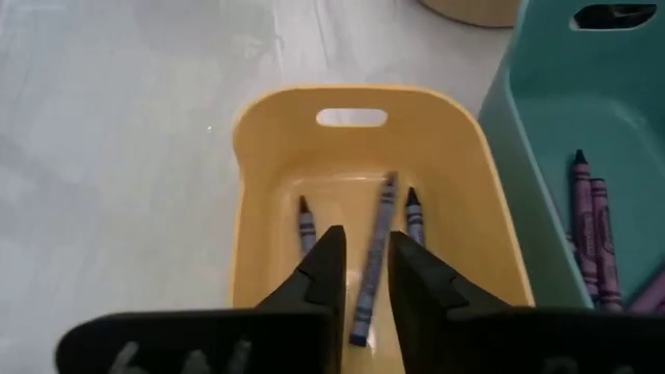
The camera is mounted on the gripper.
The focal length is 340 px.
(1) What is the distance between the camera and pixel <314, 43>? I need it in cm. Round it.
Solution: Roughly 25 cm.
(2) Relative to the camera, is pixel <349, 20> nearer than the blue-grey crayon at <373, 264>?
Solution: Nope.
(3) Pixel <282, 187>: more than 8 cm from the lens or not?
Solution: Yep.
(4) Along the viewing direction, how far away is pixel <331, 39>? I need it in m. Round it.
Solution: Roughly 0.25 m.
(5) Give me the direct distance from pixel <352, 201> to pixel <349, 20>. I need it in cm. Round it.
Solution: Roughly 15 cm.
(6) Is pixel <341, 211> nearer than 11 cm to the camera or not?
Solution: Nope.
